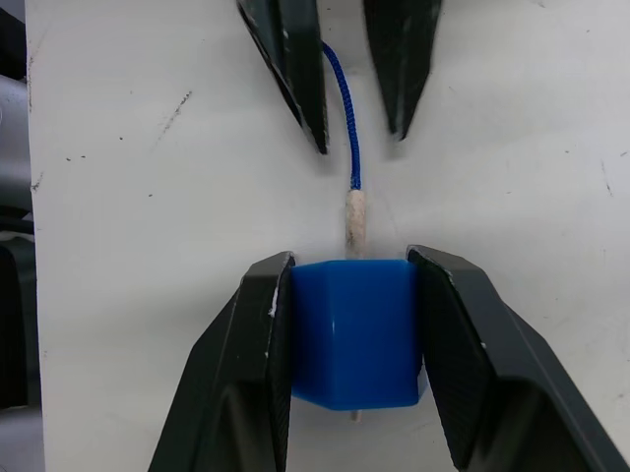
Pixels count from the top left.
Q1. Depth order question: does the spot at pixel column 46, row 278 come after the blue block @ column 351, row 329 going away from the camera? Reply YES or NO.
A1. YES

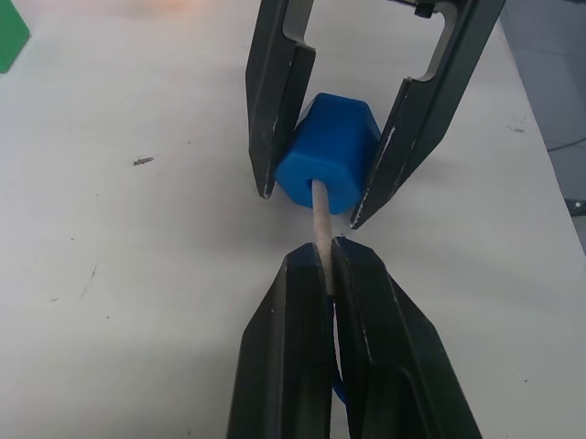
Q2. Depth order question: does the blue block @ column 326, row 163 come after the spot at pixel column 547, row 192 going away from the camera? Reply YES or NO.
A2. NO

